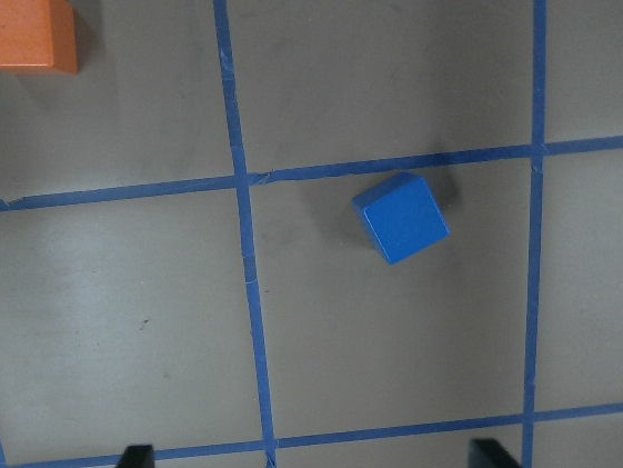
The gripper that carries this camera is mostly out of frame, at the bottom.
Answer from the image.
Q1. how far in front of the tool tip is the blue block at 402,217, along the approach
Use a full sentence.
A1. To be level with the blue block at 402,217, the gripper must still advance 21.9cm.

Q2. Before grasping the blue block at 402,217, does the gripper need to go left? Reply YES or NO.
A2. NO.

